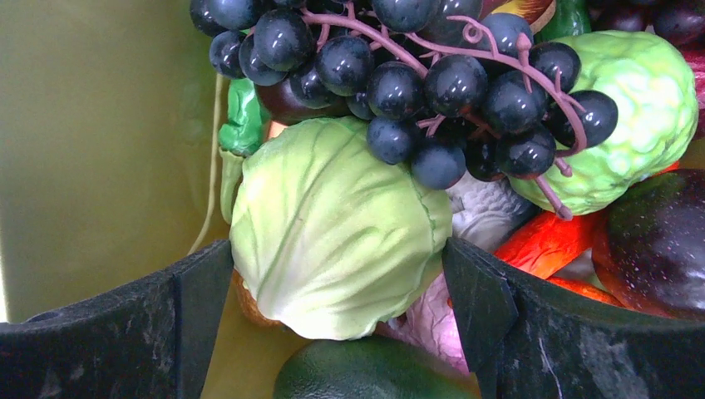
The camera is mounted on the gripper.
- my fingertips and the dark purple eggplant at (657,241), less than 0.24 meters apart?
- Yes
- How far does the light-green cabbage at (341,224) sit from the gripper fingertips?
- Approximately 3 centimeters.
